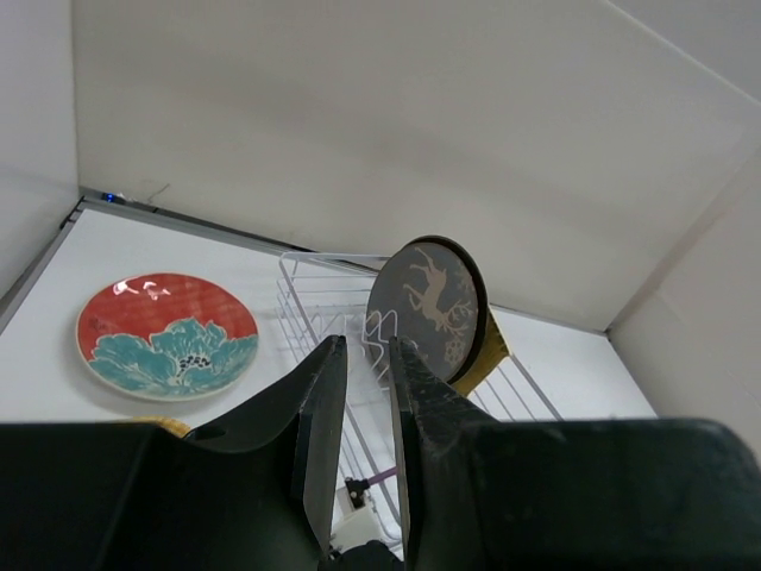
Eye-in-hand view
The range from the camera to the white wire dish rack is 78.5 cm.
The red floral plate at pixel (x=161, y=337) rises 2.5 cm from the table.
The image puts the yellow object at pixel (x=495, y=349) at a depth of 62.2 cm.
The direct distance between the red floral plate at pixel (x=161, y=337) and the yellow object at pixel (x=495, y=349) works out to 43.4 cm.
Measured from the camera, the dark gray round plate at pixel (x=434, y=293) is 65.1 cm away.
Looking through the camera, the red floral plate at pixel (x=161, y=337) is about 58.8 cm away.
